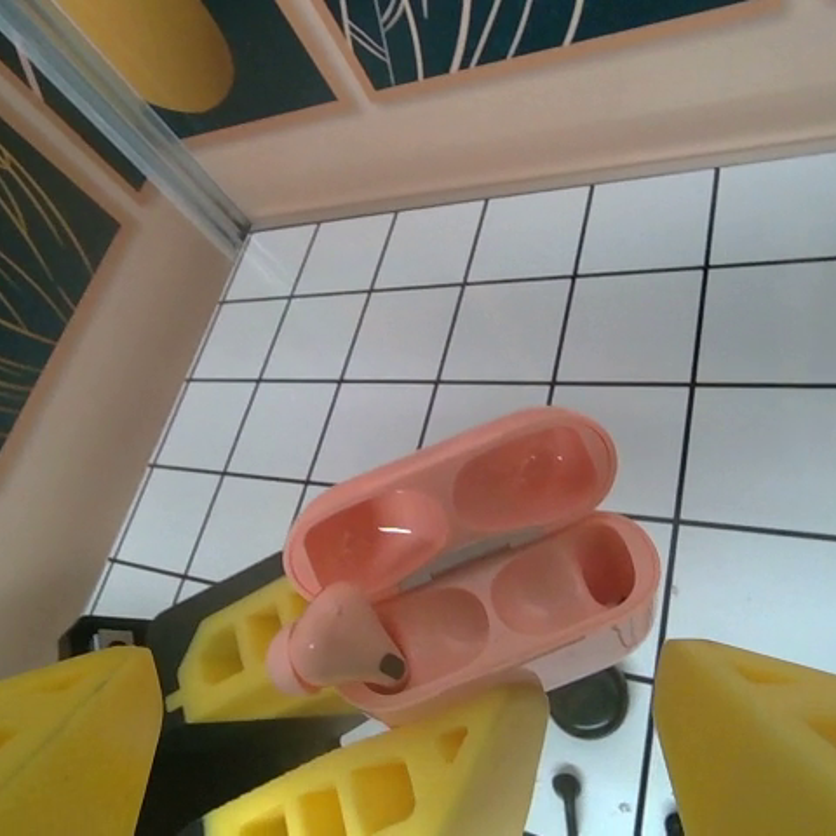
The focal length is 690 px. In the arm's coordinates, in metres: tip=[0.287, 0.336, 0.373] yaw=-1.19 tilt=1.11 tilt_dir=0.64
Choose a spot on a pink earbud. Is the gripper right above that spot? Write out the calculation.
Pink earbud: pixel (338, 643)
Where the gripper would land: (490, 717)
Error right in the picture ≈ -0.015 m
Error up in the picture ≈ 0.008 m
Picture right, in the arm's axes = (cos(yaw), sin(yaw)) = (cos(-1.19), sin(-1.19)) = (0.372, -0.928)
Picture up, in the arm's axes = (-sin(yaw), cos(yaw)) = (0.928, 0.372)
Move = error right * picture right + error up * picture up = -0.015 * (0.372, -0.928) + 0.008 * (0.928, 0.372) = (0.002, 0.017) m
New position = tip + move = (0.287, 0.336) + (0.002, 0.017) = (0.289, 0.353) m
Distance to move = sqrt(0.002^2 + 0.017^2) = 0.017 m
Lined up (within 0.02 m)? 0.017 < 0.02, so yes
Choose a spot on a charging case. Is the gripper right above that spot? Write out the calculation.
Charging case: pixel (539, 566)
Where the gripper would land: (490, 717)
Error right in the picture ≈ 0.013 m
Error up in the picture ≈ 0.023 m
Picture right, in the arm's axes = (cos(yaw), sin(yaw)) = (cos(-1.19), sin(-1.19)) = (0.372, -0.928)
Picture up, in the arm's axes = (-sin(yaw), cos(yaw)) = (0.928, 0.372)
Move = error right * picture right + error up * picture up = 0.013 * (0.372, -0.928) + 0.023 * (0.928, 0.372) = (0.026, -0.004) m
New position = tip + move = (0.287, 0.336) + (0.026, -0.004) = (0.313, 0.332) m
Distance to move = sqrt(0.026^2 + (-0.004)^2) = 0.026 m
Lined up (within 0.02 m)? 0.026 >= 0.02, so no
